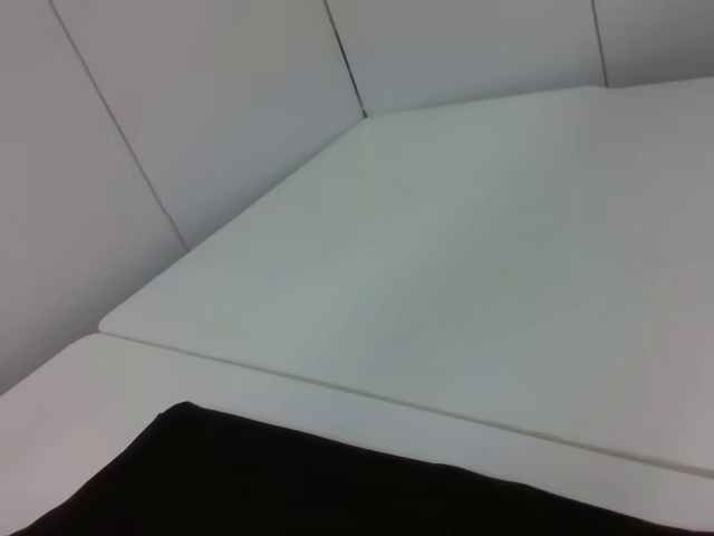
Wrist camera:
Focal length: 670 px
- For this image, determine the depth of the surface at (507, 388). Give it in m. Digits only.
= 0.467
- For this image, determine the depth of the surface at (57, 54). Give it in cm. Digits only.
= 80.7
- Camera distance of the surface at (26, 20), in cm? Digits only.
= 77.7
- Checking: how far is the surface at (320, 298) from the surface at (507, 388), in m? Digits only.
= 0.256
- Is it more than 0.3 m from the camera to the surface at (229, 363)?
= Yes.
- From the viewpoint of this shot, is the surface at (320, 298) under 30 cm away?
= No.
